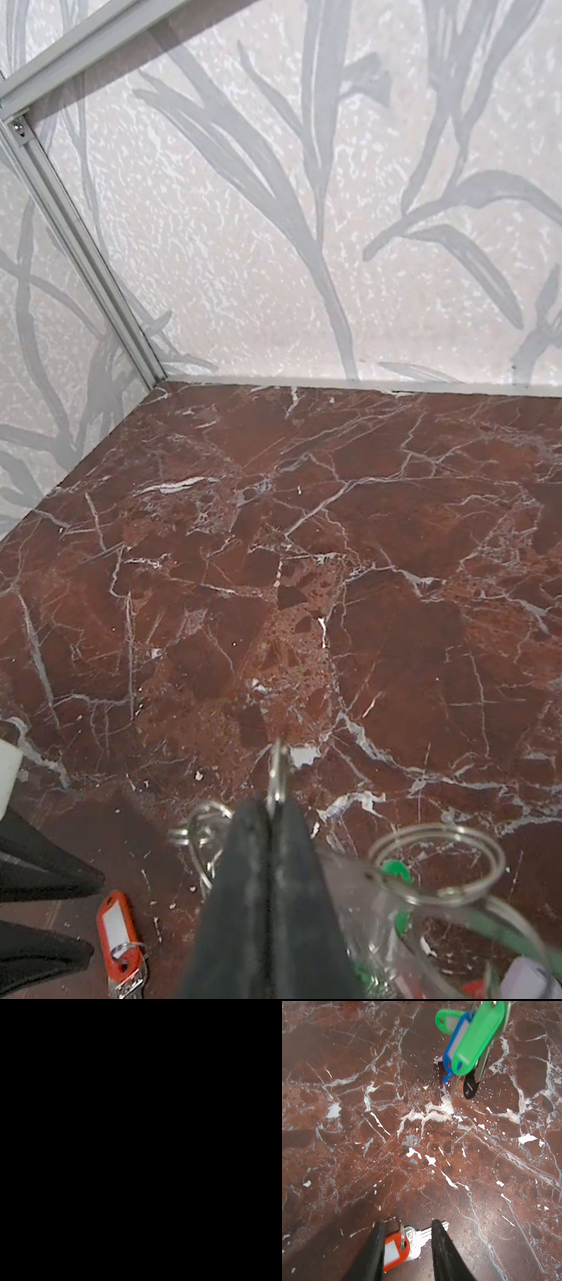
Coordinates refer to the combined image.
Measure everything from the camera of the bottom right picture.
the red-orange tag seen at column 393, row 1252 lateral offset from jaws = Left 1.2 centimetres.
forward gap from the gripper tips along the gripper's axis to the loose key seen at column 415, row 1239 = 3.1 centimetres.
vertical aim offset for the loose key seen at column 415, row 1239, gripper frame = Down 5.6 centimetres.
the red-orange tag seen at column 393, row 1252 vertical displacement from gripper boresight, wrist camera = Down 5.8 centimetres.
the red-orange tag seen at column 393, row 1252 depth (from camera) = 13.9 centimetres.
